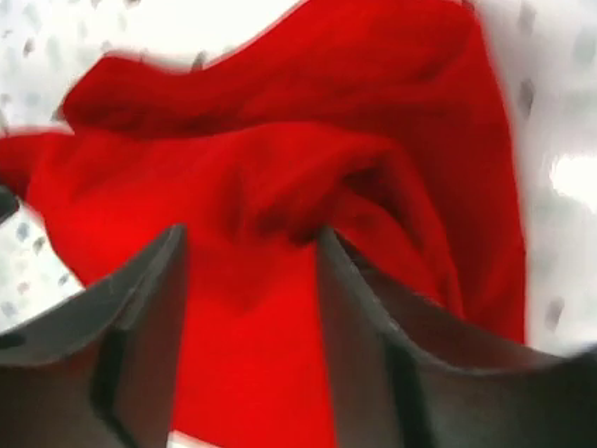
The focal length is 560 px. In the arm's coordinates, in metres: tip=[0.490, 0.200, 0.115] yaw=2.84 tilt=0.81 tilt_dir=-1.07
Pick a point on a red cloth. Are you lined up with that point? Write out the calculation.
Red cloth: at (358, 119)
Spot straight below the gripper: (314, 197)
Gap right in the image ≈ -0.010 m (as if seen from straight overhead; perspective puts the point's pixel right of the landing spot)
Gap up in the image ≈ 0.013 m
Image right, in the arm's axes = (cos(yaw), sin(yaw)) = (cos(2.84), sin(2.84)) = (-0.955, 0.297)
Image up, in the arm's axes = (-sin(yaw), cos(yaw)) = (-0.297, -0.955)
Move = gap right × image right + gap up × image up = -0.010 × (-0.955, 0.297) + 0.013 × (-0.297, -0.955) = (0.006, -0.015) m
Goal = tip + move = (0.490, 0.200) + (0.006, -0.015) = (0.496, 0.185) m
Distance to move = √(0.006² + (-0.015)²) = 0.016 m
Lined up (within 0.02 m)? 0.016 < 0.02, so yes
